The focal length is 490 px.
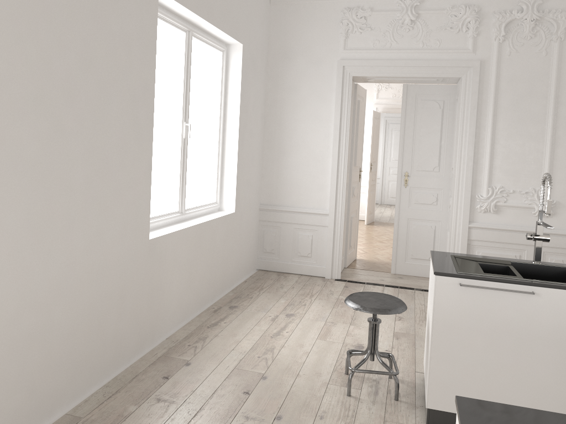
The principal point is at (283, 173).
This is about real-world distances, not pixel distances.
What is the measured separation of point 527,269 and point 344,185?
287cm

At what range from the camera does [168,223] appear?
4181 millimetres

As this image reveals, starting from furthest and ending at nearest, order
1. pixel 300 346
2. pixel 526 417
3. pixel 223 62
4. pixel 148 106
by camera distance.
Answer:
pixel 223 62, pixel 300 346, pixel 148 106, pixel 526 417

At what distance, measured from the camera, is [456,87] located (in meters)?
5.88

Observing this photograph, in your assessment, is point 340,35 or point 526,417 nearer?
point 526,417

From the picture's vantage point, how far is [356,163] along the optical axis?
21.3ft

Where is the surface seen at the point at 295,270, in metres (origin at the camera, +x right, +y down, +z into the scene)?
(0.16, 1.19, 5.95)

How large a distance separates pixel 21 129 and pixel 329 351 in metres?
2.64

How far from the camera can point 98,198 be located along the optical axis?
2.92 m

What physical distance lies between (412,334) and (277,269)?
220cm

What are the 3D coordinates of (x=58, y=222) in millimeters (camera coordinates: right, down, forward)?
(-1194, 265, 2595)

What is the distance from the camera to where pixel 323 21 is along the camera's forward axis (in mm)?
5783

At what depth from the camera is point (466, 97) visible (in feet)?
17.7

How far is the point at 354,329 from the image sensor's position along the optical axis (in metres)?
4.21

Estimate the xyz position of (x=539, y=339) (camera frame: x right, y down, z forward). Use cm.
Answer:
(137, 89, 261)

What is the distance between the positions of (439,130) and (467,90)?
75 cm

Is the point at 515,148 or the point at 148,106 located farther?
the point at 515,148

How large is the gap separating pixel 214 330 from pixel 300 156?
253 centimetres

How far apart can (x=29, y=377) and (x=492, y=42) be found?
5176 millimetres

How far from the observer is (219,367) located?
3.36 meters

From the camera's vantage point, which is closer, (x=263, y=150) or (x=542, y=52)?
(x=542, y=52)

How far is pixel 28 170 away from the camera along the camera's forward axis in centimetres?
237

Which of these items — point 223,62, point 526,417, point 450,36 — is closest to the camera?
point 526,417
